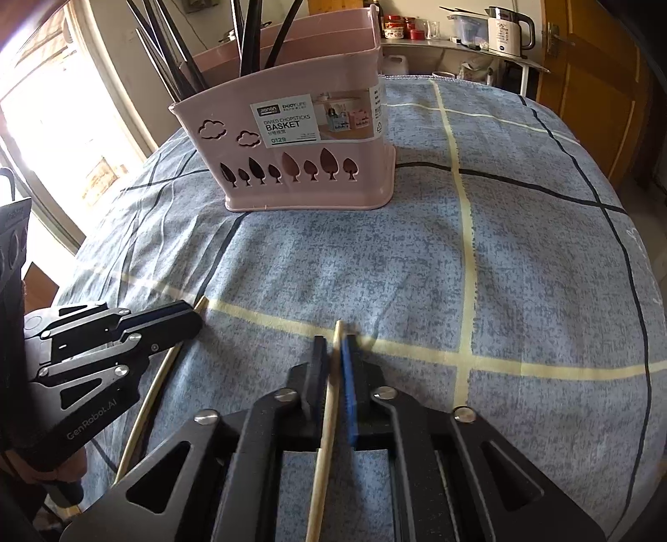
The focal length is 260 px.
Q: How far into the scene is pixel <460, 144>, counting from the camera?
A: 20.2 cm
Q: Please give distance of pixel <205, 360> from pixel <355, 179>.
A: 15.1 cm
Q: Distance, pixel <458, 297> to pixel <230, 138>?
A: 17.6 cm
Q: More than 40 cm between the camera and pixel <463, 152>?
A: no
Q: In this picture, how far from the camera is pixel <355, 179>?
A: 16.5 cm
